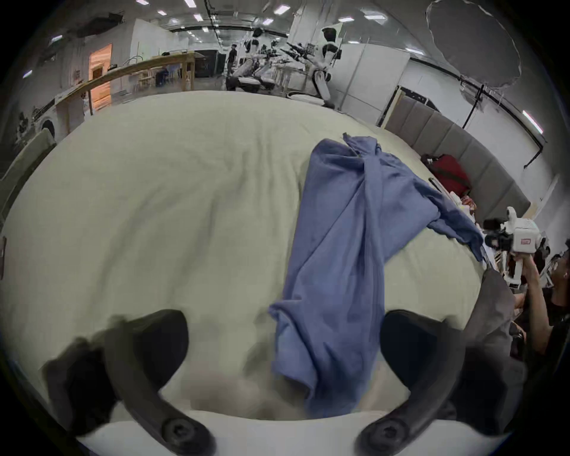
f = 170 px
Input: Seen from the camera, which is farther off, pixel (x=297, y=174) or pixel (x=370, y=313)?
Options: pixel (x=370, y=313) | pixel (x=297, y=174)
Output: pixel (x=297, y=174)
Input: What's the range from the camera to pixel (x=377, y=236)?
Options: 17 cm | 9 cm
Output: 17 cm
Input: Depth of pixel (x=366, y=94) from the viewer?
Options: 28 cm | 208 cm | 55 cm | 107 cm
Output: 208 cm
